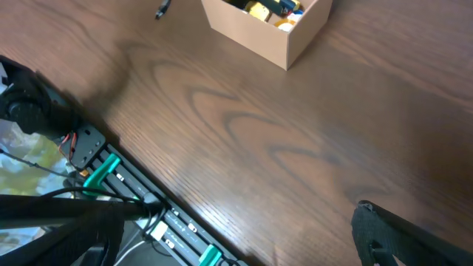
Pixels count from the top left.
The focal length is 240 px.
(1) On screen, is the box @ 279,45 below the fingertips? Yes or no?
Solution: no
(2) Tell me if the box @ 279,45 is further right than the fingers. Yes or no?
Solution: yes
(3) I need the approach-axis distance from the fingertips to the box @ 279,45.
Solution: 34 cm
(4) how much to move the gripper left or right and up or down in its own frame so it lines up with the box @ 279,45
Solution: right: 7 cm, then up: 4 cm
